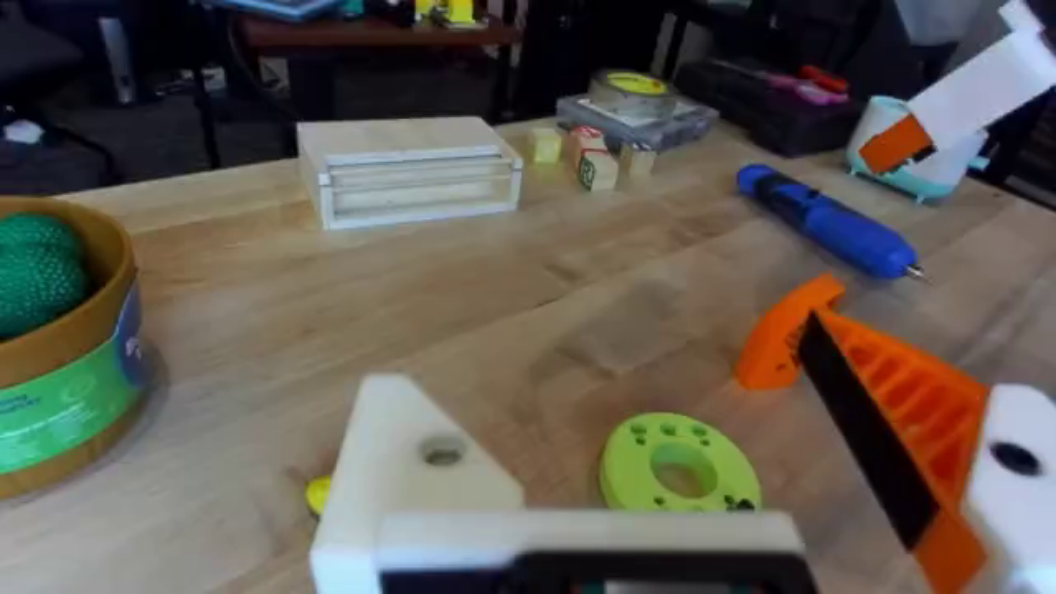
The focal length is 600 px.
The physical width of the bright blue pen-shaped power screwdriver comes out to 43 millimetres.
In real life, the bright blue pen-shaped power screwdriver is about 208 millimetres long.
